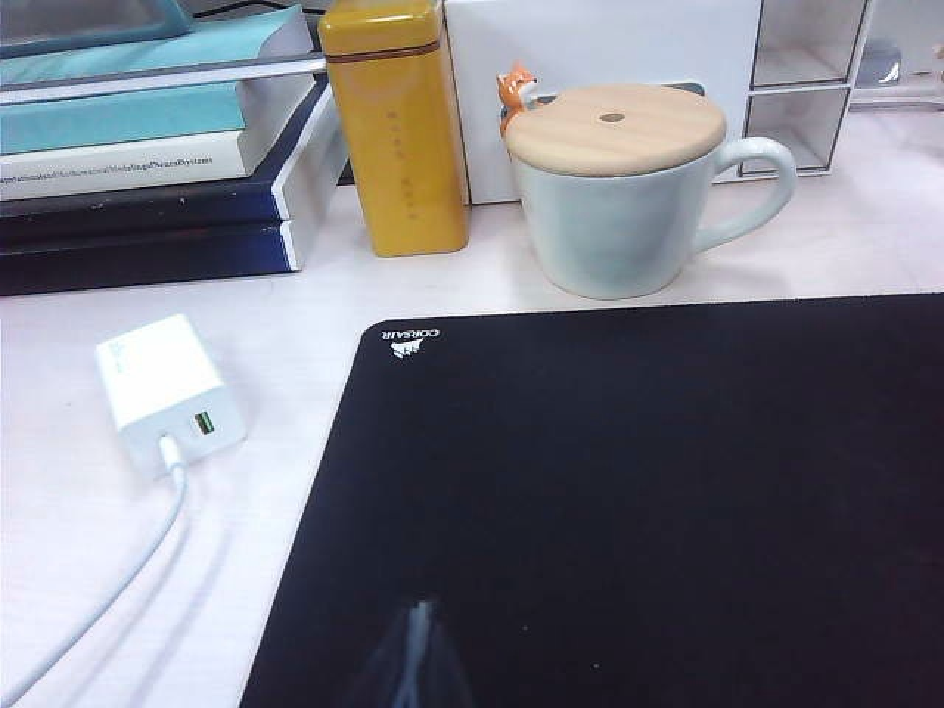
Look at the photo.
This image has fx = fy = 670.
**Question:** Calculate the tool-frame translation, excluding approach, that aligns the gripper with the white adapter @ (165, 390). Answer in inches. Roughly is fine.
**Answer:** left 5 / down 3

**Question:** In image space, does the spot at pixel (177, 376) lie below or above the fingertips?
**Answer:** above

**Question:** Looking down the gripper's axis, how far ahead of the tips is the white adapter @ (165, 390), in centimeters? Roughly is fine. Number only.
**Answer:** 16

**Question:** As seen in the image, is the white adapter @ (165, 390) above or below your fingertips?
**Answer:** above

